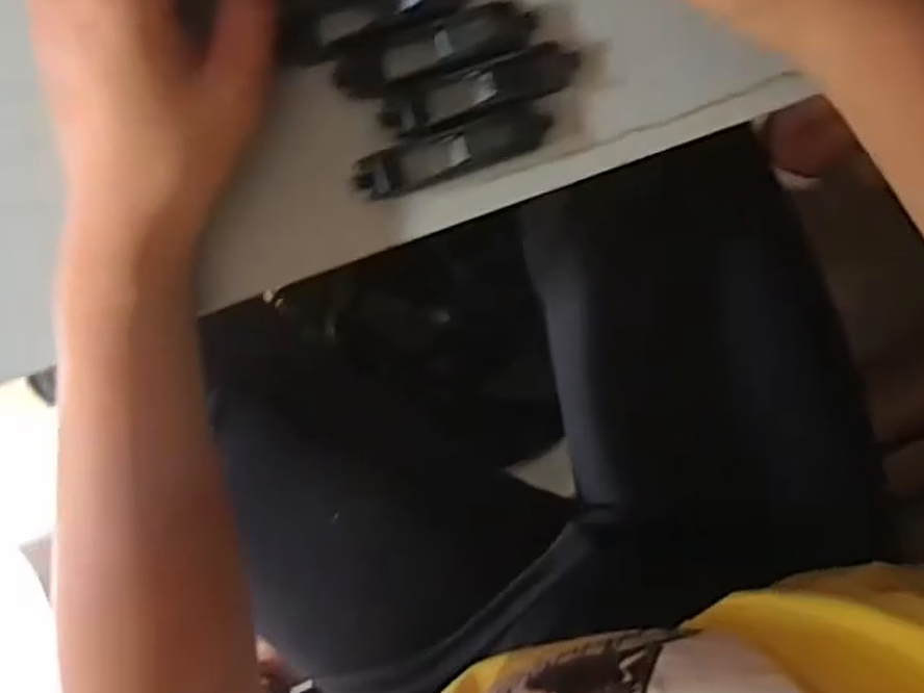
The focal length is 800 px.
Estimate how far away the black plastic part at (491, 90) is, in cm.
29.4
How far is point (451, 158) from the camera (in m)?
0.292
